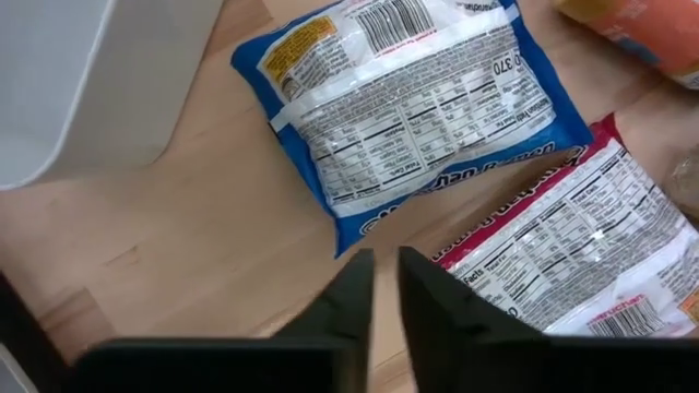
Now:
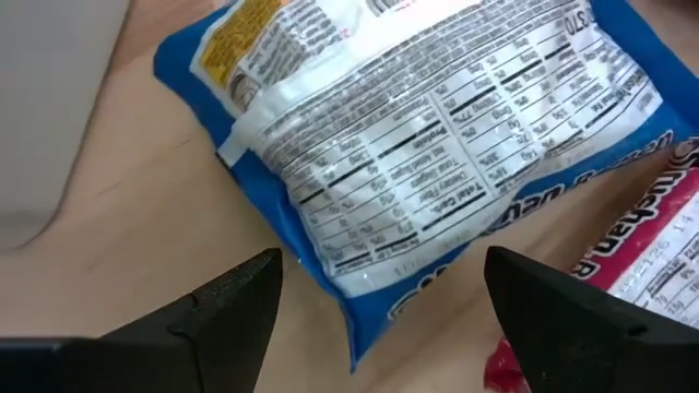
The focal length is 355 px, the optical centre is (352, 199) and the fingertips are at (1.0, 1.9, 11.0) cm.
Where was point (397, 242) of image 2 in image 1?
[368, 189]
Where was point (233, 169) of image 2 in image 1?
[278, 134]
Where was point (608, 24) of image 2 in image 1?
[532, 65]
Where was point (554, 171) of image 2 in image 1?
[467, 160]
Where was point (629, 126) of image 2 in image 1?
[519, 137]
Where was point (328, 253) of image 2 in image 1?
[329, 191]
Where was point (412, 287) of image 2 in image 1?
[374, 216]
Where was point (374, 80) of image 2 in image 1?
[366, 94]
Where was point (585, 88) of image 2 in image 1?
[496, 111]
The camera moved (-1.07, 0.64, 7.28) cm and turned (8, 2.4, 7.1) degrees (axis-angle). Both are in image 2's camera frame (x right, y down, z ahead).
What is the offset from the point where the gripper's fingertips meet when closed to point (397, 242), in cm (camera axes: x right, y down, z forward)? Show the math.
In image 1: (368, 189)
Lens distortion: small
Without the rotation = (368, 189) rotated by (-8, -2.4, -7.1) degrees = (355, 238)
Disparity in x = 355 - 397 = -42 px
Pixels from centre = 355 - 352 = 3 px
Depth = (focal length * move right - pixels from centre * move ahead) / disparity = (355 * (-1.07) - 3 * 7.28) / (-42) = (-379.85 - 21.84) / (-42) = -401.69 / (-42) = 9.6 cm
Right of the camera = (x - centre x) * depth / focal length = (397 - 352) * 9.6 / 355 = 1.2 cm
Down from the camera = (y - centre y) * depth / focal length = (242 - 199) * 9.6 / 355 = 1.2 cm
From the fingertips = (right, down, depth) - fingertips = (1.2, 1.2, 9.6) - (1.0, 1.9, 11.0) = (0.2, -0.7, -1.4) cm
Between the fingers? maybe
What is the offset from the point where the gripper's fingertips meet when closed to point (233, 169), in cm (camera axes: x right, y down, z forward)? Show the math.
In image 1: (278, 134)
Lens distortion: small
Without the rotation = (278, 134) rotated by (-8, -2.4, -7.1) degrees = (259, 194)
Disparity in x = 259 - 233 = 26 px
Pixels from centre = 259 - 352 = -93 px
Depth = (focal length * move right - pixels from centre * move ahead) / disparity = (355 * (-1.07) - (-93) * 7.28) / 26 = (-379.85 - (-677.04)) / 26 = 297.19 / 26 = 11.4 cm
Right of the camera = (x - centre x) * depth / focal length = (233 - 352) * 11.4 / 355 = -3.8 cm
Down from the camera = (y - centre y) * depth / focal length = (169 - 199) * 11.4 / 355 = -1.0 cm
From the fingertips = (right, down, depth) - fingertips = (-3.8, -1.0, 11.4) - (1.0, 1.9, 11.0) = (-4.8, -2.9, 0.4) cm
Between the fingers? no
